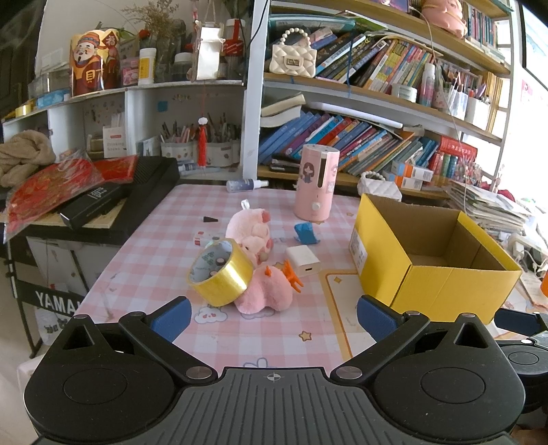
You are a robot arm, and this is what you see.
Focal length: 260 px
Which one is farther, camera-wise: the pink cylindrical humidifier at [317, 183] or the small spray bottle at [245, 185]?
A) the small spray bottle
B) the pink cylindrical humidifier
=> A
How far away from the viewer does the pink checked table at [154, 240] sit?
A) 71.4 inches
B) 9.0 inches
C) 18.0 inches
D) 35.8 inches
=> C
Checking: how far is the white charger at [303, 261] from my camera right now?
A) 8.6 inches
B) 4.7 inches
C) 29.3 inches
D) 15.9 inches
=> D
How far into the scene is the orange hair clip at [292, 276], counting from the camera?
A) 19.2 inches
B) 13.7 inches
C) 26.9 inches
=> B
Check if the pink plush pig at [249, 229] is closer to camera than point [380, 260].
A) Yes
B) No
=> B
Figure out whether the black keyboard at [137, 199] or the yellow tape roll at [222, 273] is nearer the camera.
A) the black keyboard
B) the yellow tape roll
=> B
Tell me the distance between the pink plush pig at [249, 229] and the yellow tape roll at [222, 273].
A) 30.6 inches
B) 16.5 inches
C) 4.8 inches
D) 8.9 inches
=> C
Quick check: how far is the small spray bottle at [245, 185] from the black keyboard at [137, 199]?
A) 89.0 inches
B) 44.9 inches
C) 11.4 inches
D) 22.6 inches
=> C
